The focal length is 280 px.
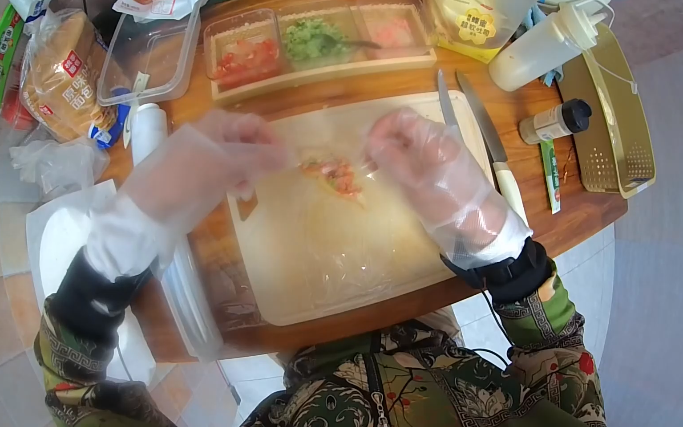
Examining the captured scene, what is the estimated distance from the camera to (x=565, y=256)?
1144 mm

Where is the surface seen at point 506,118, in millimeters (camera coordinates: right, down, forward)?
(244, -141, 336)

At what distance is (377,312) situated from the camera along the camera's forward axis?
1.069 feet

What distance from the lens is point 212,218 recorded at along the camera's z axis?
30.4 centimetres

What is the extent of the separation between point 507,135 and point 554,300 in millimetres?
242

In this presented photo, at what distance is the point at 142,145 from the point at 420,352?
0.434m

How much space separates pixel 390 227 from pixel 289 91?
0.206 m

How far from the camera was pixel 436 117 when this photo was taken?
323 mm

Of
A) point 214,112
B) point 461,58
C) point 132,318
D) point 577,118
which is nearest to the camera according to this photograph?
point 214,112

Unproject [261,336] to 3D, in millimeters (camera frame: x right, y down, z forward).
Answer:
(-102, 156, 315)

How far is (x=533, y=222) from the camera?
0.347 m

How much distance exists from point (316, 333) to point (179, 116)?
13.16 inches

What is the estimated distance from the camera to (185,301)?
267 mm

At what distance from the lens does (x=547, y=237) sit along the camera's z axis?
13.83 inches

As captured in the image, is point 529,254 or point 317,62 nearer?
point 529,254

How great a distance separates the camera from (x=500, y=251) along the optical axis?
0.209 m

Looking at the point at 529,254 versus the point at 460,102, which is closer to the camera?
the point at 529,254

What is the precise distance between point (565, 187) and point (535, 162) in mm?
87

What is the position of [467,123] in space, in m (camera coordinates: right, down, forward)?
(0.168, -0.120, 0.324)

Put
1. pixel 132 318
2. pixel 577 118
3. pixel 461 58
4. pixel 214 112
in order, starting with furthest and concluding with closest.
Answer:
1. pixel 461 58
2. pixel 132 318
3. pixel 577 118
4. pixel 214 112

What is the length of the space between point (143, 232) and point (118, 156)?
0.233 m

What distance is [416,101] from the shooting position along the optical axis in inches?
12.43

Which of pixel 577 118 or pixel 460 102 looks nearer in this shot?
pixel 577 118
